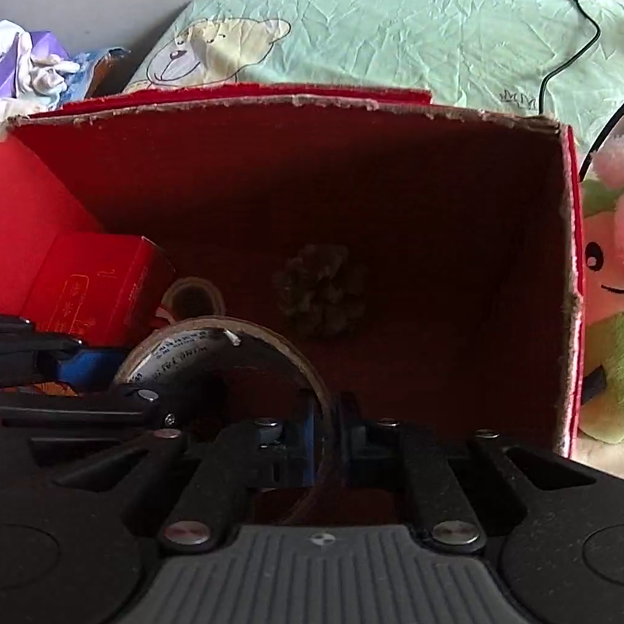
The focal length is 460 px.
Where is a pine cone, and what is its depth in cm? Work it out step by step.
Location: (321, 290)
Endpoints: (317, 336), (320, 244)
Apparent span = sqrt((320 - 317)^2 + (336 - 244)^2) = 92 px
Actual span: about 5.0 cm
Depth = focal length * actual span / apparent span = 460 * 5.0 / 92 = 25.0 cm
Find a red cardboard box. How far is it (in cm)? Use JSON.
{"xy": [456, 207], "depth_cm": 19.8}
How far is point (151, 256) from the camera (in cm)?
26.4
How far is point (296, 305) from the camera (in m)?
0.242
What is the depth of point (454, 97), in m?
0.332
